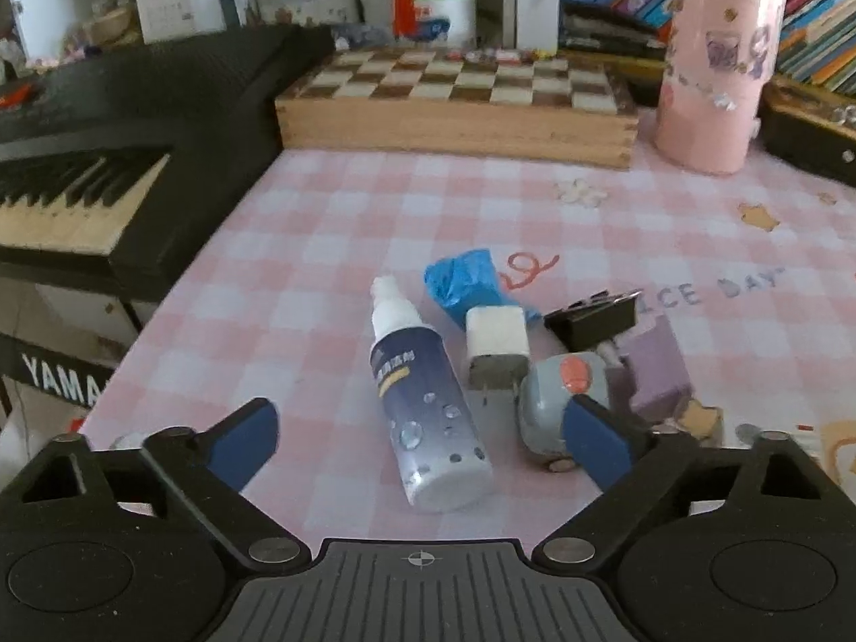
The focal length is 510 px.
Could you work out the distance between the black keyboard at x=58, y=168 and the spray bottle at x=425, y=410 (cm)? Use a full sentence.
The black keyboard at x=58, y=168 and the spray bottle at x=425, y=410 sit about 45.8 centimeters from each other.

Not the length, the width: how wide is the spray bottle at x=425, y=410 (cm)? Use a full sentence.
Measured across, the spray bottle at x=425, y=410 comes to 3.1 centimeters.

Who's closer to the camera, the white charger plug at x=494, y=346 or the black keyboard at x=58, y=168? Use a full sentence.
Of the two, the white charger plug at x=494, y=346 and the black keyboard at x=58, y=168, the one nearest the camera is the white charger plug.

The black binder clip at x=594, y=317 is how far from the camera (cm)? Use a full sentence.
The black binder clip at x=594, y=317 appears at a camera distance of 22.6 centimeters.

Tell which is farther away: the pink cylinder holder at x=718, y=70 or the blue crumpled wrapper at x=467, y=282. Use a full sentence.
Depth comparison of the pink cylinder holder at x=718, y=70 and the blue crumpled wrapper at x=467, y=282: the farther is the pink cylinder holder.

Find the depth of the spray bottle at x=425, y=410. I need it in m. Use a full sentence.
The distance from the camera to the spray bottle at x=425, y=410 is 0.179 meters.

